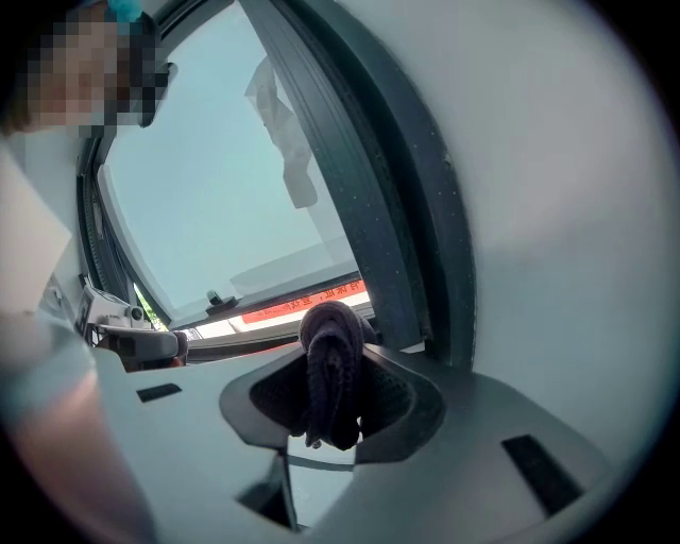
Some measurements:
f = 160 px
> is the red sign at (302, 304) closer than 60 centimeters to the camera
Yes.
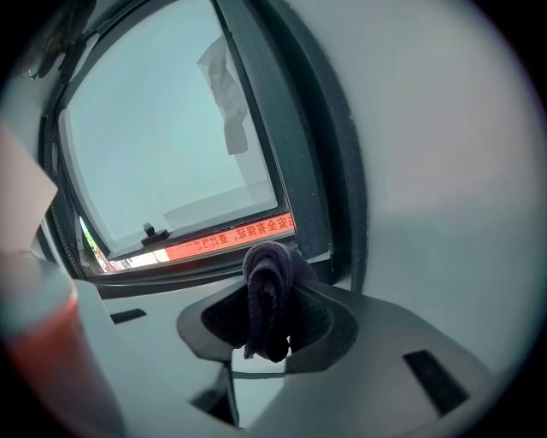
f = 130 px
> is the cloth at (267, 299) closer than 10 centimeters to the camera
Yes.
